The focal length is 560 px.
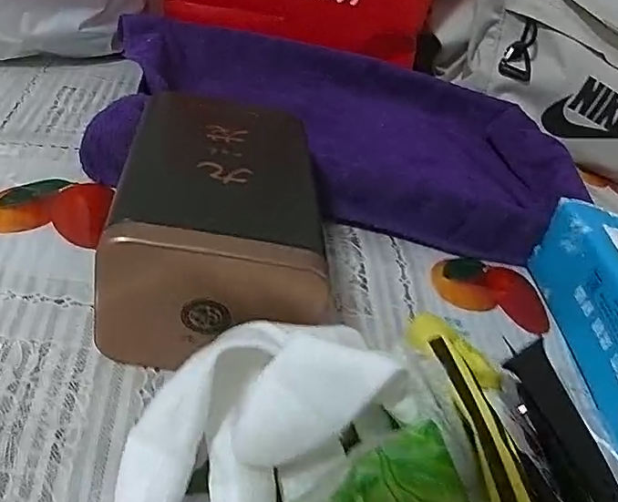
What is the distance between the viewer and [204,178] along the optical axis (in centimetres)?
20.9

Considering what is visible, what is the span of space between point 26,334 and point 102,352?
1.33 inches

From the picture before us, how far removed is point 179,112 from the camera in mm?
248

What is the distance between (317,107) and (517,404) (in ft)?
0.973

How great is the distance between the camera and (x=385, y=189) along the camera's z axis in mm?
311

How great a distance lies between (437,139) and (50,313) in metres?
0.350

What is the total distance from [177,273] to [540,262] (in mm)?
246

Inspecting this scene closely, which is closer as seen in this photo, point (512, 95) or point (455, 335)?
point (455, 335)

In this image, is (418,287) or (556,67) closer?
(418,287)

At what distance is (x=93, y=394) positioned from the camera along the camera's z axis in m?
0.192

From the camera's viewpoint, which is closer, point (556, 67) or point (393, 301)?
point (393, 301)

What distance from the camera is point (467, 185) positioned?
40.6cm

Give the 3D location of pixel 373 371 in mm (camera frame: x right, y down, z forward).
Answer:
(19, 33, 156)

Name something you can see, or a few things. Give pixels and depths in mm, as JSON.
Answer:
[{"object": "purple towel", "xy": [359, 136], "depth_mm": 418}, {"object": "white glove", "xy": [248, 427], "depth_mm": 157}, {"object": "gold tin box", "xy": [215, 236], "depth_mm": 185}]

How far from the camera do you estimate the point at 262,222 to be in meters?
0.197

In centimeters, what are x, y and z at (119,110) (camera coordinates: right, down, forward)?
(-9.8, -7.9, 28.7)

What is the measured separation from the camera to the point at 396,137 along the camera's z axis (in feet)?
1.434

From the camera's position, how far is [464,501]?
15.5 cm
